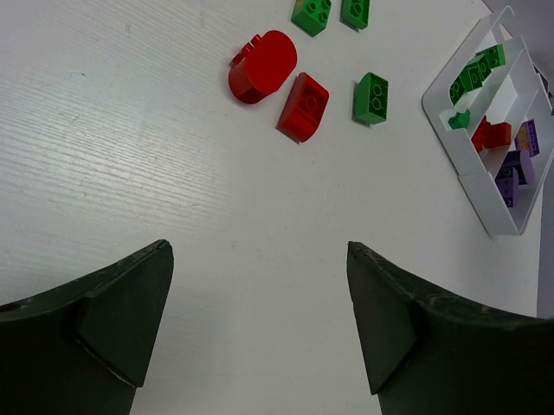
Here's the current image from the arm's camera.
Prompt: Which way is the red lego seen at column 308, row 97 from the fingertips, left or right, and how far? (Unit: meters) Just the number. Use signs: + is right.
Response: 0.040

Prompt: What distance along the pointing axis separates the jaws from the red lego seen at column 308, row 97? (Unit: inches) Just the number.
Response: 8.2

